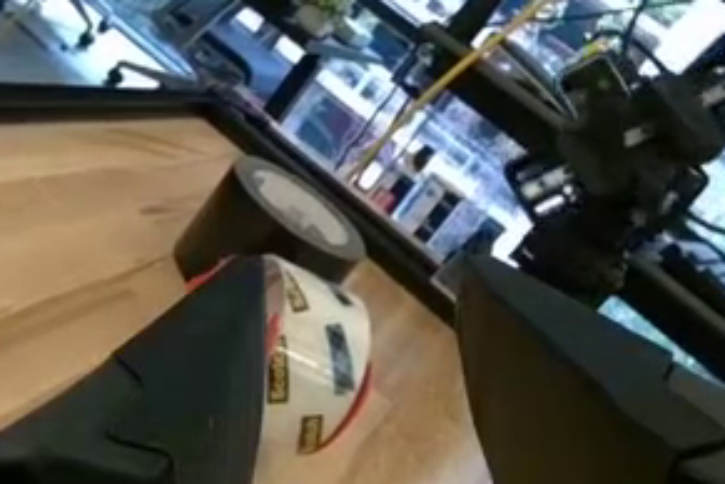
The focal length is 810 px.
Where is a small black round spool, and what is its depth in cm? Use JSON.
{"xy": [267, 215], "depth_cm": 50.0}
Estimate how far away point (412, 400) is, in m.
0.580
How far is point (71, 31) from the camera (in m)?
3.874
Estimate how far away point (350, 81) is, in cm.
289.6
